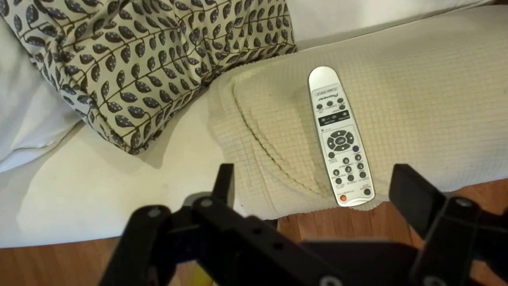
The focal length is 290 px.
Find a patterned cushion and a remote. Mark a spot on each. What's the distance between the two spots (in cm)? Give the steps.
Patterned cushion: pixel (129, 56), depth ≈ 34.4 cm
Remote: pixel (344, 155), depth ≈ 33.3 cm
Offset across the image ≈ 27.7 cm
Depth offset = 34.4 - 33.3 = 1.1 cm
Straight-line distance = √(offset across the image² + depth offset²) = √(27.7² + 1.1²) = 27.7 cm
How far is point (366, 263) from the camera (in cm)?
8.6
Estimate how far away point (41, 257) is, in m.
1.297
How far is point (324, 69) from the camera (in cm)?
33.4
